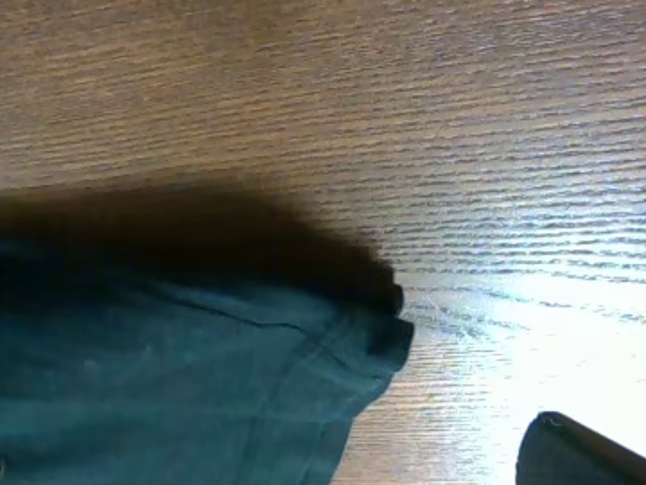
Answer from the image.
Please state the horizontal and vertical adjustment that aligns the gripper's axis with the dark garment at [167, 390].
30 millimeters to the left, 66 millimeters down
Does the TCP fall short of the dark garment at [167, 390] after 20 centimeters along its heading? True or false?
false
